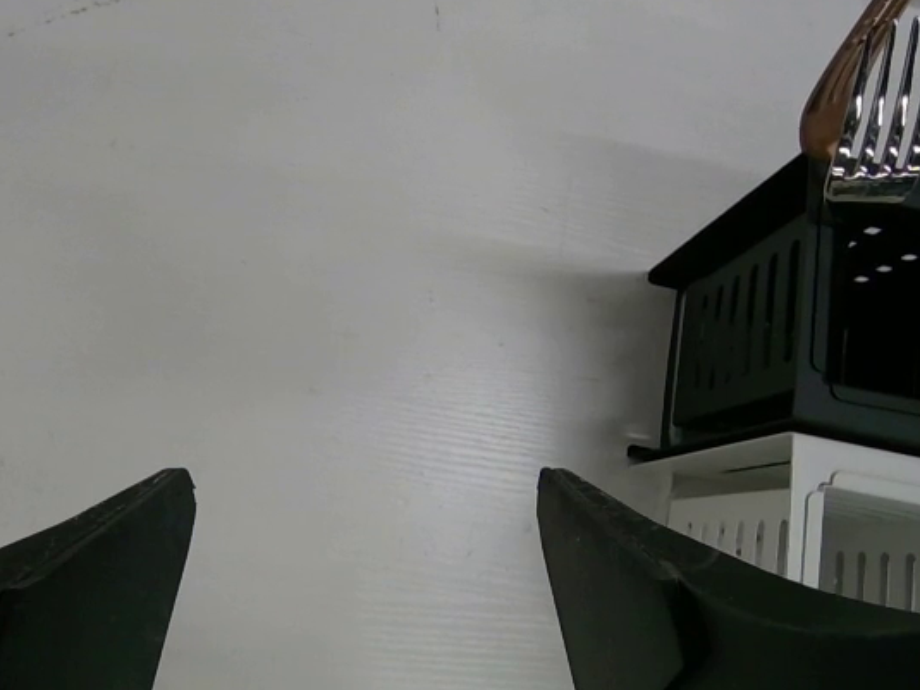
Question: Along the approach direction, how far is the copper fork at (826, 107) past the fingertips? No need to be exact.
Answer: Close to 5 inches.

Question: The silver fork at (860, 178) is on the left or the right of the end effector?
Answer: Right, I think.

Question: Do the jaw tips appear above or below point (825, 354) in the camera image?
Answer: The jaw tips appear below point (825, 354) in the camera image.

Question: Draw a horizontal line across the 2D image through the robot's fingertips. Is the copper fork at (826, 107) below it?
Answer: No.

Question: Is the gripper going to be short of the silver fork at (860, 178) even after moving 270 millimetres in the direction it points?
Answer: no

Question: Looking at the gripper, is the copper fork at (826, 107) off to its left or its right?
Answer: For the copper fork at (826, 107), it's right.

